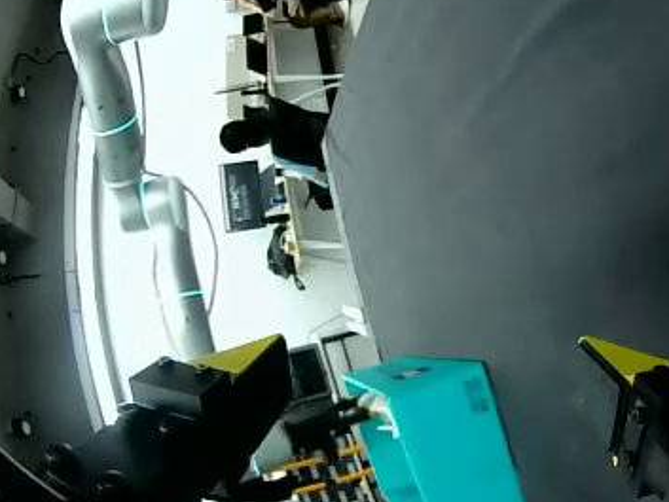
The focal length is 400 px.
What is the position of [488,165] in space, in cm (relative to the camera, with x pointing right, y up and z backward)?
(16.5, 9.1, -40.2)

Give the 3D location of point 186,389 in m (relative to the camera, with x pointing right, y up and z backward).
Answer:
(-0.033, -0.030, -0.078)

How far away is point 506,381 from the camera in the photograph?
17.77 inches

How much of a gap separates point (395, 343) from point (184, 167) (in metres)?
2.99

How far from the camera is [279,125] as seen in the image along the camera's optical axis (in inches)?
83.81

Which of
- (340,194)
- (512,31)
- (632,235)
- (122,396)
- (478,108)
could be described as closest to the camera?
(632,235)

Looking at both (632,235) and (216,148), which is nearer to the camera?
(632,235)

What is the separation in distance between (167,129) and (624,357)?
12.467 feet

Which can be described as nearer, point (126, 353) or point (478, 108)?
point (478, 108)

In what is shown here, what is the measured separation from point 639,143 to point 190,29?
4328mm

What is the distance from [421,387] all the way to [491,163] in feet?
0.95

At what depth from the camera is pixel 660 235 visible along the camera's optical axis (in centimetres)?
20.7

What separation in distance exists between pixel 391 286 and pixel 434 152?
14.37 inches

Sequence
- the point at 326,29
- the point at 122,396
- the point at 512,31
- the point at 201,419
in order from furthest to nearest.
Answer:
the point at 326,29 > the point at 122,396 > the point at 512,31 > the point at 201,419

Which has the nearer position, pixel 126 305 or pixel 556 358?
pixel 556 358

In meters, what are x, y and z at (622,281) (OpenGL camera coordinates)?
(0.218, -0.031, -0.251)

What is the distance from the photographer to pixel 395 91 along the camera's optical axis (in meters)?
0.61

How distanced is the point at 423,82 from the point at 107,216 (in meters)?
3.52

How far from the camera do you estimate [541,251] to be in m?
0.34

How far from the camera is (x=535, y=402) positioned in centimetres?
39.7

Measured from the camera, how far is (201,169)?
3.35m

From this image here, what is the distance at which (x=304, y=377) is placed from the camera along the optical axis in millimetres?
2752

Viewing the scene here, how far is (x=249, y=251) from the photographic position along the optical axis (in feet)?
10.89
